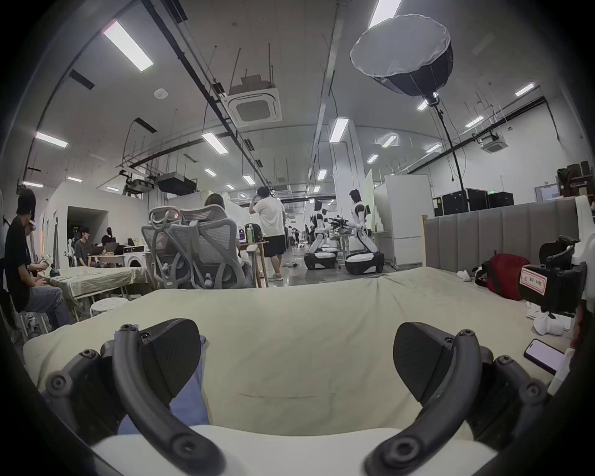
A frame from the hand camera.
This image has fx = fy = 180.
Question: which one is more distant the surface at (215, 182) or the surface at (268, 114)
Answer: surface at (215, 182)

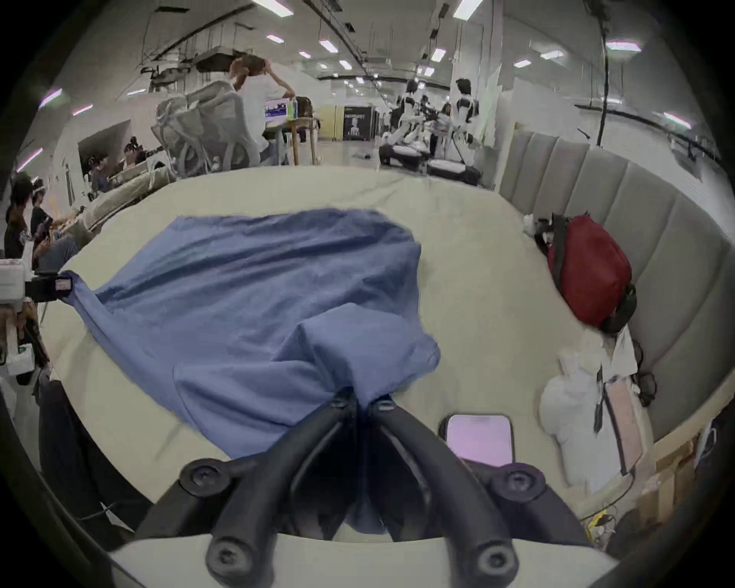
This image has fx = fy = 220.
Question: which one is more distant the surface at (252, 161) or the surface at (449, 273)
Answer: surface at (252, 161)

